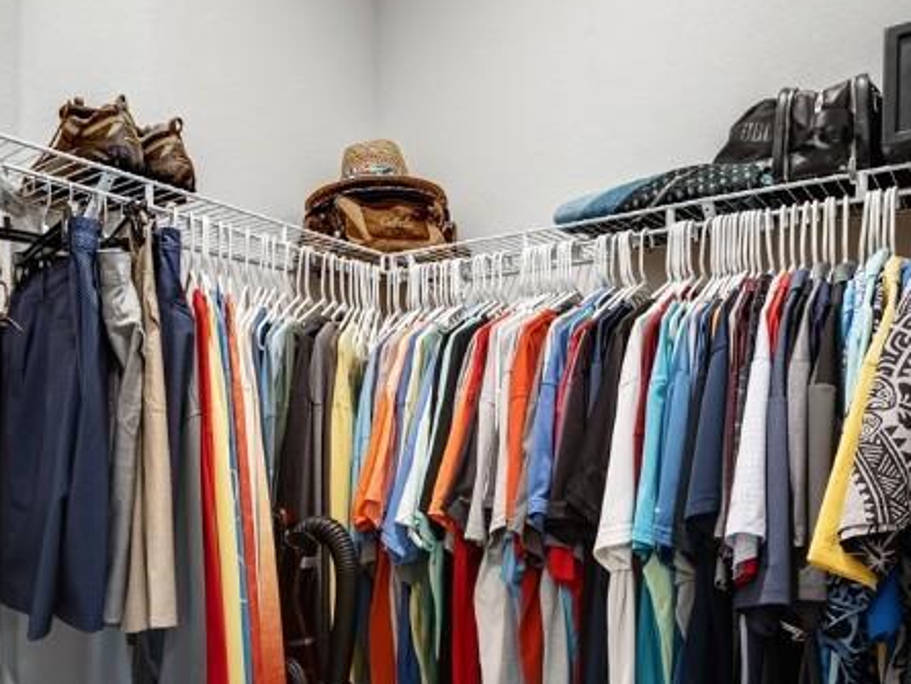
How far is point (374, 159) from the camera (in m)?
2.21
